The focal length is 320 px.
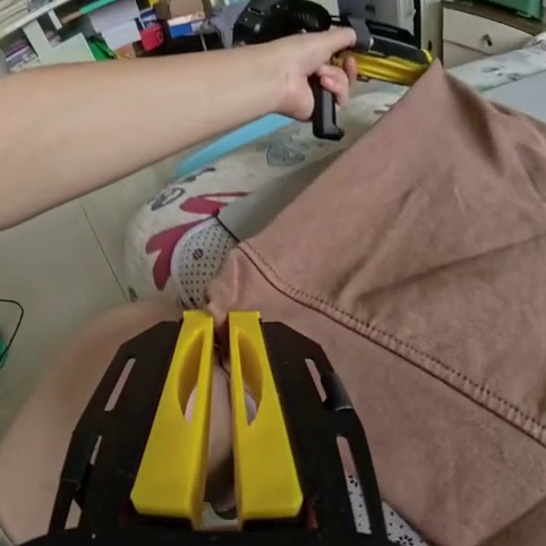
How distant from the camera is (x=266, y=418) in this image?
0.238 ft

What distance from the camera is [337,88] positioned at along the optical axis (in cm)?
32.0

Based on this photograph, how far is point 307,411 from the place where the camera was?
0.076m

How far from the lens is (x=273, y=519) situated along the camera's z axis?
52mm

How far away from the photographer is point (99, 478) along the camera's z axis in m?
0.051

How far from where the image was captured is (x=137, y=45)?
179.2 centimetres

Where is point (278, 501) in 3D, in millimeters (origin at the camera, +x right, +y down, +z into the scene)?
(3, 46, 54)

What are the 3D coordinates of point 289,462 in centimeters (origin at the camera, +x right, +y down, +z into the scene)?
(0.5, 4.1, 6.2)

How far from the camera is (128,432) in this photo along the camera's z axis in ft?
0.209

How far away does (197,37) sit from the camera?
1.617m

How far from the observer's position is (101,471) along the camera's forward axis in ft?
0.174
